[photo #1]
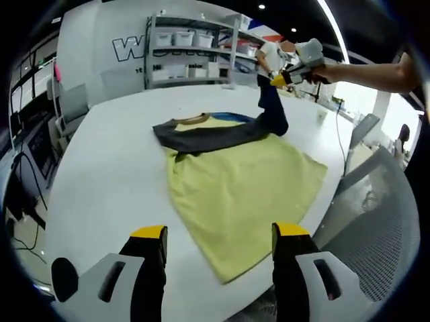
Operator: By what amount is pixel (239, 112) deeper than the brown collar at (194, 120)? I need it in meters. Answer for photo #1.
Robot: 0.141
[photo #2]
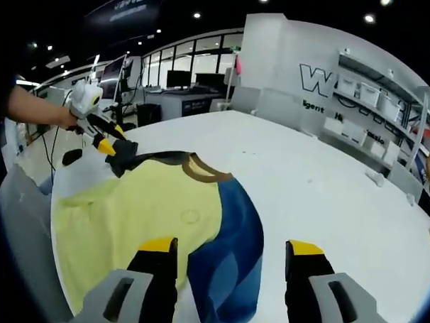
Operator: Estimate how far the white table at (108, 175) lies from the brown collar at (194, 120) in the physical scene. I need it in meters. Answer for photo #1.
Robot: 0.303
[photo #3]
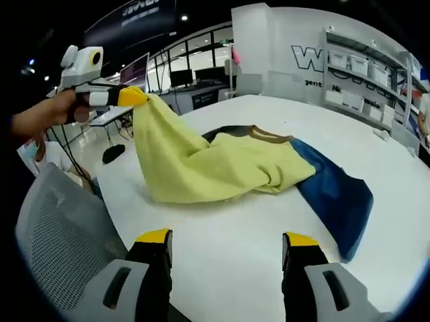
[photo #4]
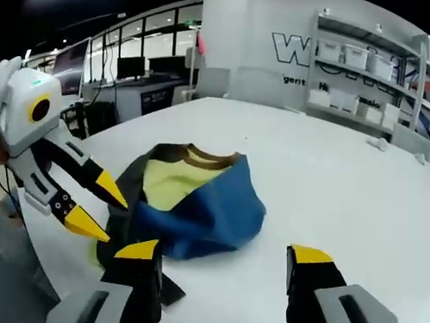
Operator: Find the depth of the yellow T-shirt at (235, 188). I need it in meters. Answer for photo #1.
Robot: 0.241
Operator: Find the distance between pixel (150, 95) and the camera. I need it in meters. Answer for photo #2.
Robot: 2.476
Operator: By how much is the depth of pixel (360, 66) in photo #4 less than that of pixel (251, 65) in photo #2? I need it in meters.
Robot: 0.857
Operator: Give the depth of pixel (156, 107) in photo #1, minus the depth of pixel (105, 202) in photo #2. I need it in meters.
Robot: 0.365
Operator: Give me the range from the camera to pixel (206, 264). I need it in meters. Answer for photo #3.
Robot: 0.142
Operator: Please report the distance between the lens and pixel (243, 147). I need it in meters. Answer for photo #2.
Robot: 0.524
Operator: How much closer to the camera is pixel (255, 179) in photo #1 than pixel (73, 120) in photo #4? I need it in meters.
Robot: 2.958
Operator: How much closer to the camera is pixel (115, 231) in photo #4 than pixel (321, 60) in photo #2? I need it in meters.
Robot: 1.364
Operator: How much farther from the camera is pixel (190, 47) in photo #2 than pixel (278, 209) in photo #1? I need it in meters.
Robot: 3.474
